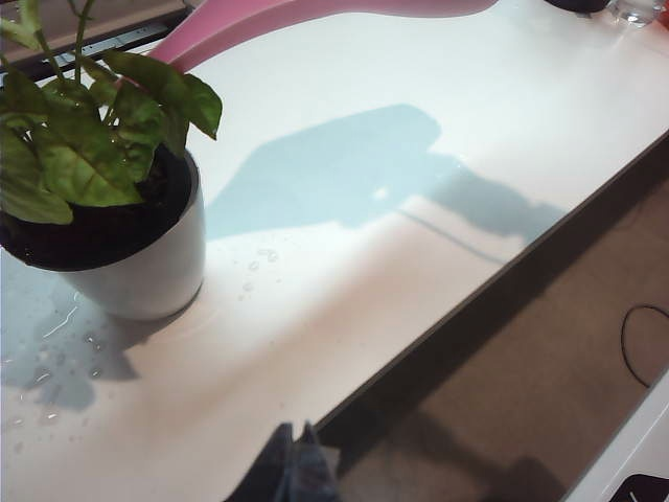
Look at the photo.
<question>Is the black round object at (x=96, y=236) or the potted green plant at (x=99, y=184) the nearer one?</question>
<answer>the potted green plant</answer>
